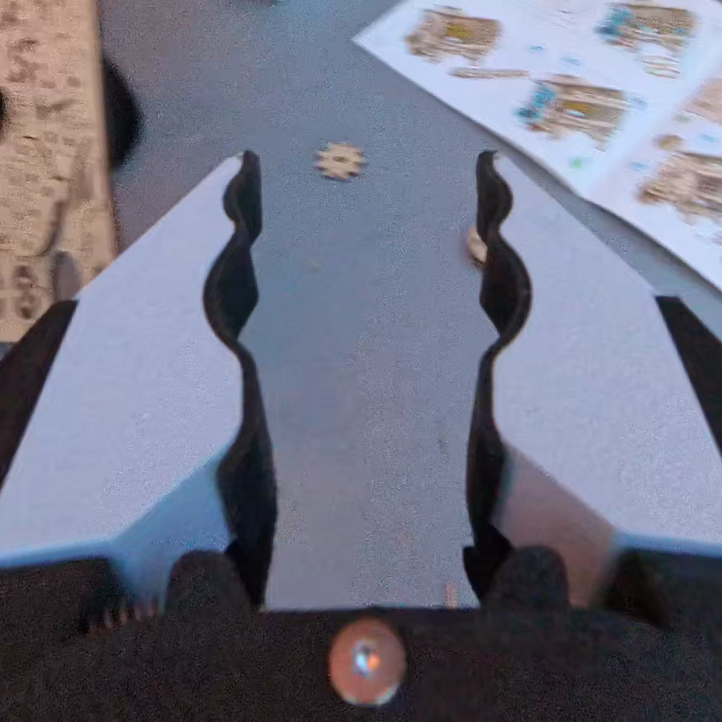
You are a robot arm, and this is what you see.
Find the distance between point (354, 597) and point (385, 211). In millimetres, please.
Approximately 157 mm.

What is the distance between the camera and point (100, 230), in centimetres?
19.5 cm, roughly.

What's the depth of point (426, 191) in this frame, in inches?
Roughly 11.6 in.

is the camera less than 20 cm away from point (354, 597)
nope

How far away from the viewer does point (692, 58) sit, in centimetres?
About 29.2 cm from the camera.

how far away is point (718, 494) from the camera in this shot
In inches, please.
Roughly 2.8 in.

